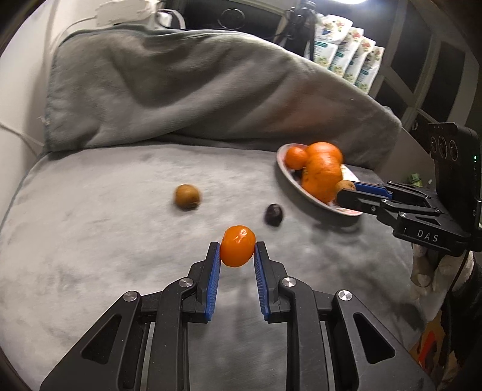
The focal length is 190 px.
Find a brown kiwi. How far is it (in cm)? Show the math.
Location: (187, 196)
Edge pixels: (173, 197), (201, 197)
Size in pixels = 201 − 173 = 28 px
True size ≈ 3.0 cm
Distance from the camera = focal length × true size ÷ size in pixels = 190 × 3.0 ÷ 28 = 20.4 cm
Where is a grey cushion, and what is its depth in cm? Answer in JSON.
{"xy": [90, 240], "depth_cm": 14.0}
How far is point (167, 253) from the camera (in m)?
0.160
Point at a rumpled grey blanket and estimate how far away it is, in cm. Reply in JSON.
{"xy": [180, 84], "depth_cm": 22.6}
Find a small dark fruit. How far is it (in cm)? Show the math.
Location: (274, 214)
Edge pixels: (271, 226), (277, 203)
Size in pixels = √((277 − 271)² + (226 − 203)²) = 24 px
True size ≈ 2.7 cm
Distance from the camera = focal length × true size ÷ size in pixels = 190 × 2.7 ÷ 24 = 21.4 cm
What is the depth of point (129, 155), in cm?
23.8
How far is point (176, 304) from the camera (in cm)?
6.4
